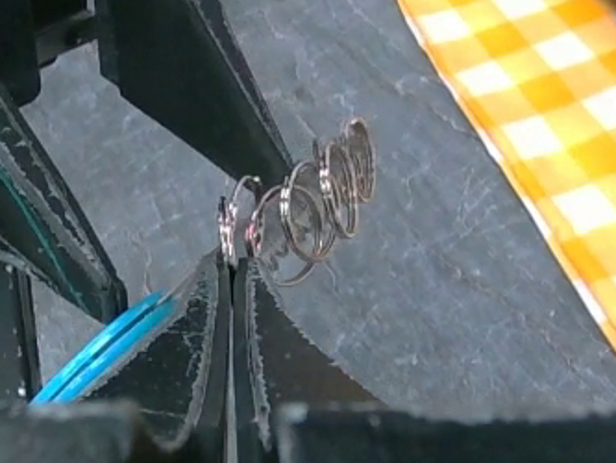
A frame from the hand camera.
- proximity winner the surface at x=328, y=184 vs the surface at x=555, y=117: the surface at x=328, y=184
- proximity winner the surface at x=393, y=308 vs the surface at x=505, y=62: the surface at x=393, y=308
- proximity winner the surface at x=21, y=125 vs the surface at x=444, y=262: the surface at x=21, y=125
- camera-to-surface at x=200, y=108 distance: 0.182 m
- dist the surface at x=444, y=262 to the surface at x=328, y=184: 0.224 m
